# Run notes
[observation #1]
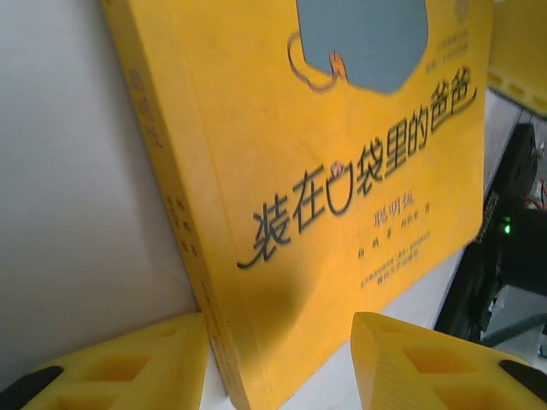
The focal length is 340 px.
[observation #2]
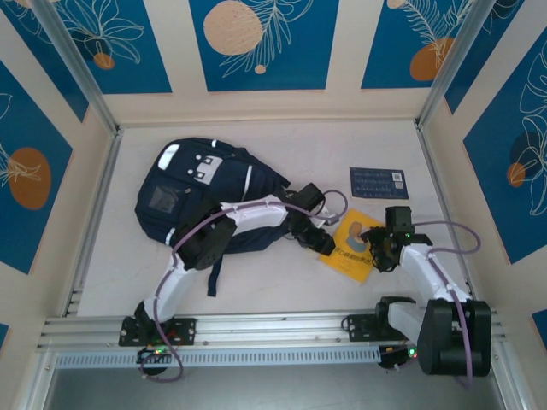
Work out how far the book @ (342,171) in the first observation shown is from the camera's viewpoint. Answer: 0.101 meters
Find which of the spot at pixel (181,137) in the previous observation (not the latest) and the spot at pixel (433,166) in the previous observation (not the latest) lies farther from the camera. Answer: The spot at pixel (433,166) in the previous observation (not the latest)
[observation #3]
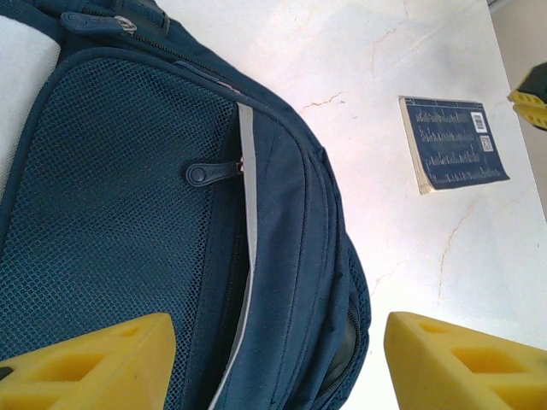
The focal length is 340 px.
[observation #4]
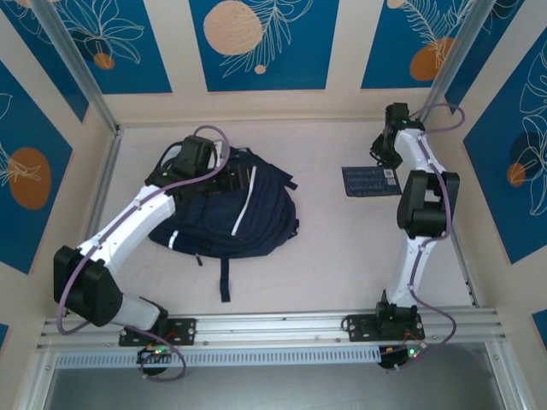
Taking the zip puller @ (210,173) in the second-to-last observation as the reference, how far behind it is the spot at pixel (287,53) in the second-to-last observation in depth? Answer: 0.187 meters
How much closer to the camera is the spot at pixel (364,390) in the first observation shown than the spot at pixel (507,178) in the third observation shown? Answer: 0.442 meters
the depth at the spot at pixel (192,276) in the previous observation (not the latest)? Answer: 0.182 meters
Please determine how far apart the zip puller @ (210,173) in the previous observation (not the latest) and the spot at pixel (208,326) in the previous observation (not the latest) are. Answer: 0.085 meters
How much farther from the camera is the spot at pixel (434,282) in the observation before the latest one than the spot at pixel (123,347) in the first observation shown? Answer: 0.344 meters
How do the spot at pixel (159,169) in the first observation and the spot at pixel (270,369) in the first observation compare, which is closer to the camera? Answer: The spot at pixel (159,169) in the first observation
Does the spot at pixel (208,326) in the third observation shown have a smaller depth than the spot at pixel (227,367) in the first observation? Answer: No
